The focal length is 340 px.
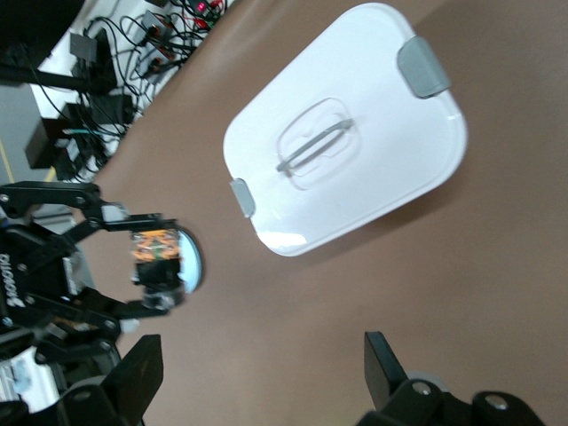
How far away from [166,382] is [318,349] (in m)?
0.649

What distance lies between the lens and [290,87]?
1.561 feet

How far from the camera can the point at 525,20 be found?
17.00 inches

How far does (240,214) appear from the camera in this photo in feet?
2.567

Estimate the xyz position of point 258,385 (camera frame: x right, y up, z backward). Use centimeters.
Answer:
(-6.6, -41.7, -83.2)

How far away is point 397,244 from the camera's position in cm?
57.5

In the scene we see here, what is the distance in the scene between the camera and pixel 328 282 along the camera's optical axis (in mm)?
666

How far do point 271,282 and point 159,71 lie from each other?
1.903 ft

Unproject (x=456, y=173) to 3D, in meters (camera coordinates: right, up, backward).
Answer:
(0.252, 0.061, -0.505)

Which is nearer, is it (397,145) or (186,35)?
(397,145)

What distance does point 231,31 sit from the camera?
721 mm

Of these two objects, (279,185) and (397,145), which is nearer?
(397,145)

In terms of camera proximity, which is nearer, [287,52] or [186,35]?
[287,52]

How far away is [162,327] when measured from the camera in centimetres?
106.1

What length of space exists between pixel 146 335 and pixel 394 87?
366mm

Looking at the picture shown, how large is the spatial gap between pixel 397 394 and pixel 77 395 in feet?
0.317

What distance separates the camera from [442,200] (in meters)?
0.522
